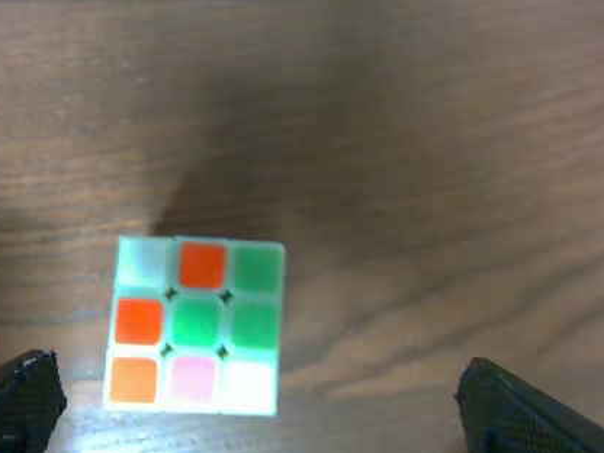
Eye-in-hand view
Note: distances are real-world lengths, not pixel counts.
Question: Measure the straight-line distance from pixel x=251, y=408 to pixel x=161, y=228.
Answer: 93 mm

Question: Depth reading at pixel x=82, y=90?
Answer: 207 mm

Question: Work out which of pixel x=587, y=87 and pixel x=251, y=408 is closer to the camera.
Answer: pixel x=251, y=408

Question: Could you tell me how far apart pixel x=587, y=87 and pixel x=516, y=291 really are?
Answer: 111 mm

